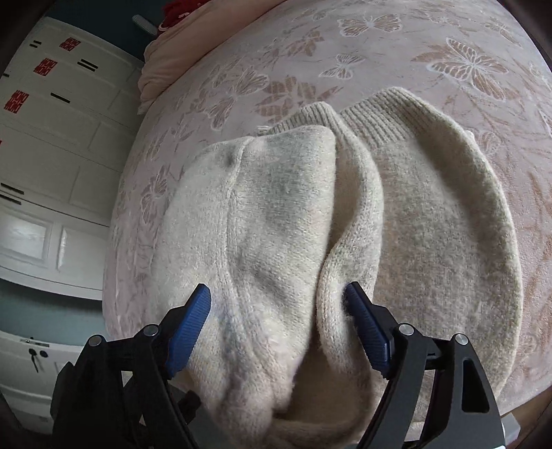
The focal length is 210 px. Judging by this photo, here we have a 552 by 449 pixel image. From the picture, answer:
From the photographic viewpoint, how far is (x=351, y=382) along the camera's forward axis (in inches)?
3.42

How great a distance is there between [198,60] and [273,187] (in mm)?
843

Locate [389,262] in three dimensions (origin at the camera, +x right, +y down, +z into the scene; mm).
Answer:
(67, 19, 113)

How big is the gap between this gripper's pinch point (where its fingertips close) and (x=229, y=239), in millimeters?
46

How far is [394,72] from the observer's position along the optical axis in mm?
163

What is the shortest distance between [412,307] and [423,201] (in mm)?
64

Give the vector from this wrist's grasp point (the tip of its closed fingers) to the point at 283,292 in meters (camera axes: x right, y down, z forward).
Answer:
(0.002, -0.005, -0.021)

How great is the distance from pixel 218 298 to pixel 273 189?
76 mm

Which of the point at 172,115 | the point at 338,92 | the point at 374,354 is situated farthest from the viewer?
the point at 172,115

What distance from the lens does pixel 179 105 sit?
1.595ft

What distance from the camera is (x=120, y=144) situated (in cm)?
105.4

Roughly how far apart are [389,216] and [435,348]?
0.084 metres

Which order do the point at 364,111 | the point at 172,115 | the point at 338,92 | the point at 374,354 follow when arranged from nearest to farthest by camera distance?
1. the point at 374,354
2. the point at 364,111
3. the point at 338,92
4. the point at 172,115

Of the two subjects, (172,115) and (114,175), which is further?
(114,175)

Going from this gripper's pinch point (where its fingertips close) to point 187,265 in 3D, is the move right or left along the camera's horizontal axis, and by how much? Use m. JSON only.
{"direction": "left", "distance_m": 0.066}

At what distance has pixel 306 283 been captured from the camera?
0.355ft

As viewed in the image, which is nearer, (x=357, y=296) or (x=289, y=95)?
(x=357, y=296)

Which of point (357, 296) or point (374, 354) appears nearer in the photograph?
point (374, 354)

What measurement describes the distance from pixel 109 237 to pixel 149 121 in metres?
0.465

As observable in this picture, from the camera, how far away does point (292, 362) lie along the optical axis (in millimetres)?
98

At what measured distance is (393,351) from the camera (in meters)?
0.062

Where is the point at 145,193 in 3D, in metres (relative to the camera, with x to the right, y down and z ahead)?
(-0.316, -0.090, 0.431)

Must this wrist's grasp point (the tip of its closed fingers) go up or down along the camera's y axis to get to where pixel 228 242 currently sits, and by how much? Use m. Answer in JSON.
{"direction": "up", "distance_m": 0.029}

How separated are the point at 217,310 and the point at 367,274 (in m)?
0.089

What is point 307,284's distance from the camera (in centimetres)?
10.8

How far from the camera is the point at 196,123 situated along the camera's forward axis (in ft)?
1.228

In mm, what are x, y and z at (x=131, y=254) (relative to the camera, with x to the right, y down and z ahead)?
(-331, 52, 399)
